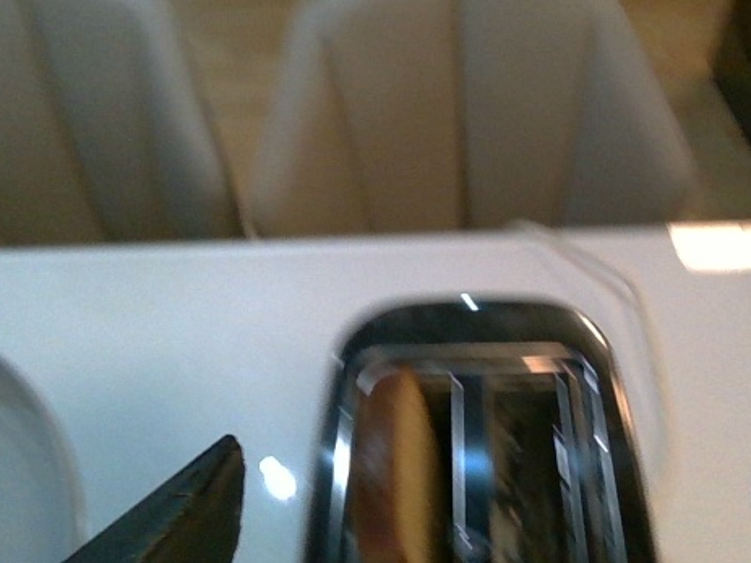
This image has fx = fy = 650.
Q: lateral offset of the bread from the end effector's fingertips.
Left: 2.7 cm

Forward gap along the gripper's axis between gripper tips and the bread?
11.4 cm

